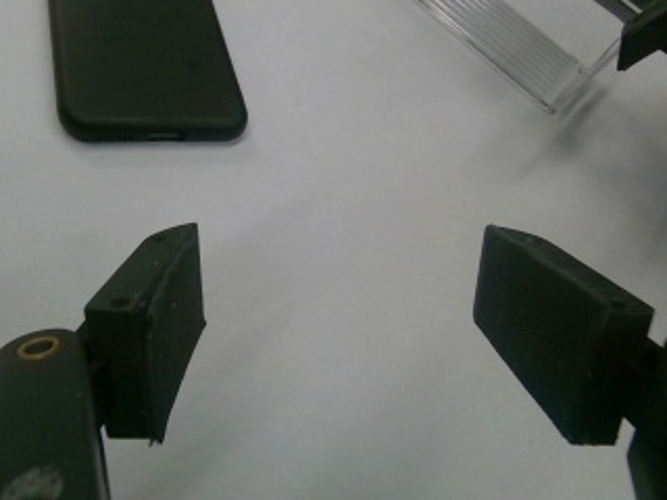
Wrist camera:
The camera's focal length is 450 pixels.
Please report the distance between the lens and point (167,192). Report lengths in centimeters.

17.7

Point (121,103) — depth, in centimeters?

17.7

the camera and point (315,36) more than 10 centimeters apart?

yes

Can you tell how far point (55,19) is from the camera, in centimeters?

18.4

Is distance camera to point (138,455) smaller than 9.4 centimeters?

no

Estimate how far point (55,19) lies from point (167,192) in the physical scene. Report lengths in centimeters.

9.4

